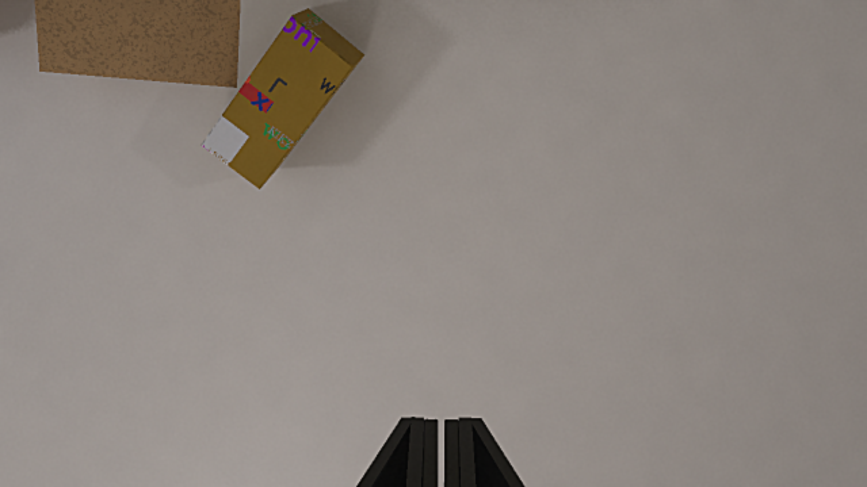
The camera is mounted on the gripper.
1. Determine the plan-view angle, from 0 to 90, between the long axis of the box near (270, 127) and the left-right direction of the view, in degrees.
51
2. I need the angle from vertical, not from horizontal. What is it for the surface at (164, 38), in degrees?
69
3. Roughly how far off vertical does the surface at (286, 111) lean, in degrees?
90
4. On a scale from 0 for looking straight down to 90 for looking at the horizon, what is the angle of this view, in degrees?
24
